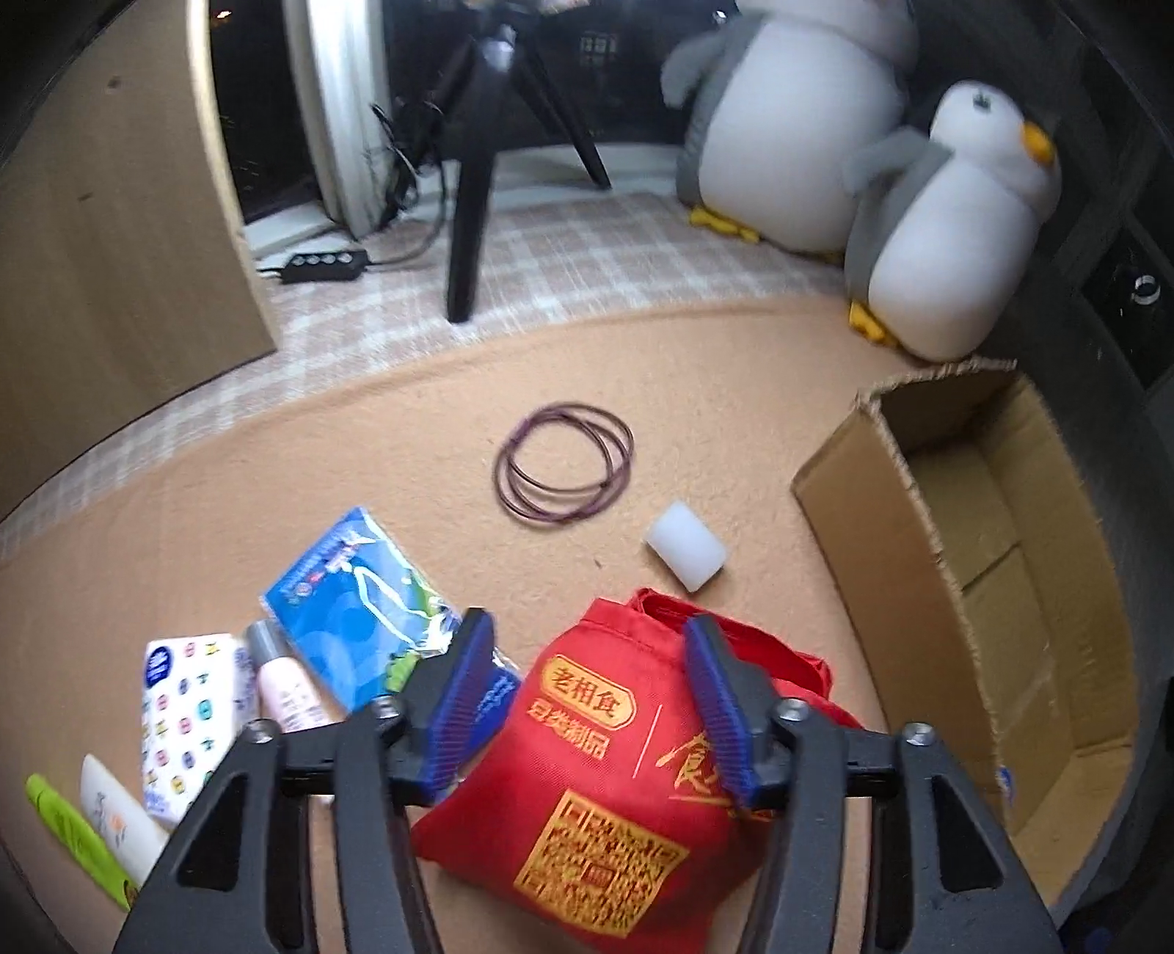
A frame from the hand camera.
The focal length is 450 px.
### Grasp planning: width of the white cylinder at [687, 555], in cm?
2.1 centimeters

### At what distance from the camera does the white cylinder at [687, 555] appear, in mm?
162 millimeters

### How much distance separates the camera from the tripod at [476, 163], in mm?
173 millimeters

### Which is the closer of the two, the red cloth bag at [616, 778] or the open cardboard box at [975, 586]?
the red cloth bag

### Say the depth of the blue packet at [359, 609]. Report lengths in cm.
14.4 centimeters

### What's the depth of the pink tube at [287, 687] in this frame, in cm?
12.0 centimeters

